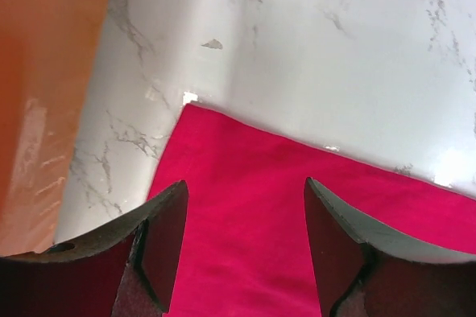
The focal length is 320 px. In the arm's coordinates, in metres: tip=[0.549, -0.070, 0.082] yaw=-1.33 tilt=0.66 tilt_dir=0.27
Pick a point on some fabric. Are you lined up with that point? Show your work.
Fabric: at (246, 288)
Spot straight below the gripper: (247, 156)
Error right in the picture ≈ -0.001 m
Error up in the picture ≈ -0.105 m
Picture right, in the arm's axes = (cos(yaw), sin(yaw)) = (cos(-1.33), sin(-1.33)) = (0.238, -0.971)
Picture up, in the arm's axes = (-sin(yaw), cos(yaw)) = (0.971, 0.238)
Move = error right · picture right + error up · picture up = -0.001 · (0.238, -0.971) + (-0.105) · (0.971, 0.238) = (-0.102, -0.024) m
Target = tip + move = (0.549, -0.070) + (-0.102, -0.024) = (0.447, -0.094) m
Length of the move = √((-0.102)² + (-0.024)²) = 0.105 m
Lined up (within 0.02 m)? 0.105 ≥ 0.02, so no
